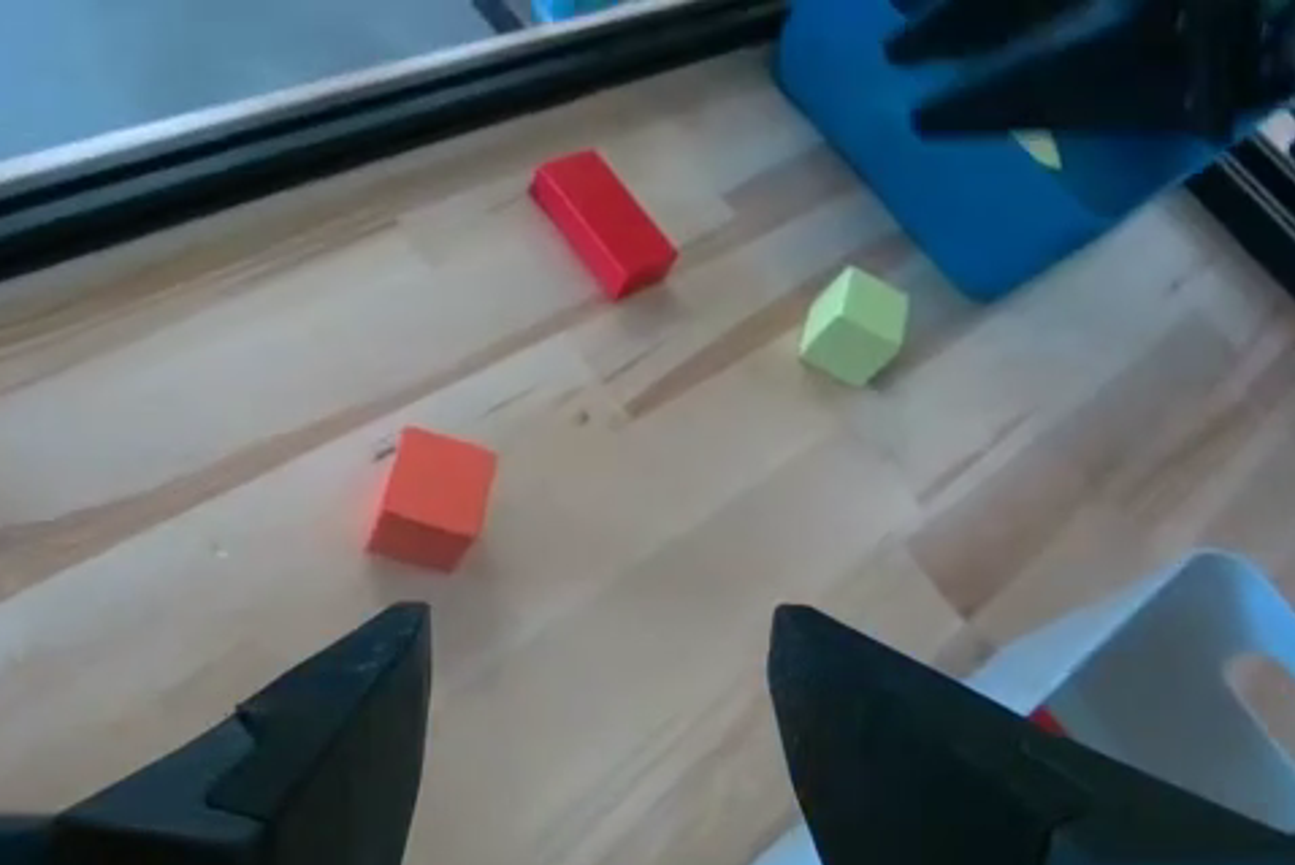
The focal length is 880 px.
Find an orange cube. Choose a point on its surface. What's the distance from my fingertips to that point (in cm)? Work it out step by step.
Where the fingertips would meet: at (618, 650), depth ≈ 11.0 cm
Orange cube: at (440, 500), depth ≈ 25.5 cm
Ahead = object depth - fingertip depth = 25.5 - 11.0 = 14.5 cm
Right of the fingertips ≈ -3.8 cm
Down from the fingertips ≈ -1.8 cm
Straight-line distance = sqrt(ahead^2 + right^2 + down^2) = sqrt(14.5^2 + (-3.8)^2 + (-1.8)^2) = 15.1 cm
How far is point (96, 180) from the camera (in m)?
0.287
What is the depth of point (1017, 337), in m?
0.419
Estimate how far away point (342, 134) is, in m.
0.327
